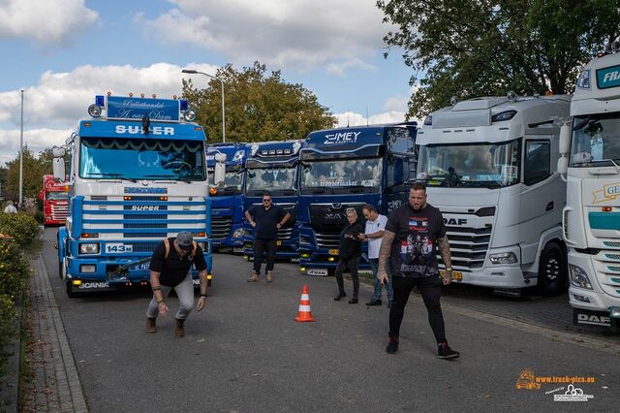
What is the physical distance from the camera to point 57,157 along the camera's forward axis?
12055mm

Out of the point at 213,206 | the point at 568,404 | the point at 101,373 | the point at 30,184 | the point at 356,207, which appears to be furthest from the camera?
the point at 30,184

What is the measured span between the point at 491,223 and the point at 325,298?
3.24 m

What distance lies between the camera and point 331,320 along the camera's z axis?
32.5ft

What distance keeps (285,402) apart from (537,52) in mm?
13140

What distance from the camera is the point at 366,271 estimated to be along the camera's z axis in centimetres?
1623

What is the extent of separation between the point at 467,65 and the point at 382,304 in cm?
825

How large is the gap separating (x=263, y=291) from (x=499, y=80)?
8971 mm

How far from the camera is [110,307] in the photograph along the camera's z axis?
1115cm

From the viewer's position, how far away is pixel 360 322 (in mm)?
9766

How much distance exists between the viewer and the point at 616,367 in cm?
716

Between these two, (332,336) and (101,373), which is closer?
(101,373)

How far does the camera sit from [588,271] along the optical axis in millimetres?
8539

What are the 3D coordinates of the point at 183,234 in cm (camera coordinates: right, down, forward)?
(-163, 36, 854)

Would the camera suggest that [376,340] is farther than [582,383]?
Yes

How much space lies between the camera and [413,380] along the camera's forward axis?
668cm

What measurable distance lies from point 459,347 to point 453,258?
3.70 m

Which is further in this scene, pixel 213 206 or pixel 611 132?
pixel 213 206

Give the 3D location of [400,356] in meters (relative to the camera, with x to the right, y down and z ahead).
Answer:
(1.05, 1.74, 7.68)

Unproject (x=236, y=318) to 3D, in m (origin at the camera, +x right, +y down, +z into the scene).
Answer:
(-1.11, 1.70, 10.08)

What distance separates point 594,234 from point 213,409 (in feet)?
17.7

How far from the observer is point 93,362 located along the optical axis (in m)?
7.62

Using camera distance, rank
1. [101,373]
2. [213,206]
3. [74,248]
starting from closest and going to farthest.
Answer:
[101,373] → [74,248] → [213,206]
